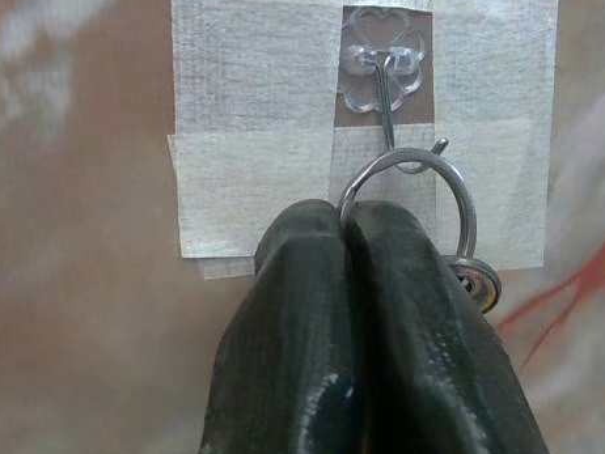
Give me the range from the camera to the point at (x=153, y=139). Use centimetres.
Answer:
That's 9.7 cm.
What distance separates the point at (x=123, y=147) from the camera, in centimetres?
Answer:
Estimated at 9.6 cm.
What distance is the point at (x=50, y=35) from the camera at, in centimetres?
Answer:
It's 8.8 cm away.
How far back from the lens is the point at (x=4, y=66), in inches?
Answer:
About 3.4 in from the camera.
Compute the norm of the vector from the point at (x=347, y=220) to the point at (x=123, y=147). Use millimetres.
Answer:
approx 46 mm
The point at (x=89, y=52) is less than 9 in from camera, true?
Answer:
yep
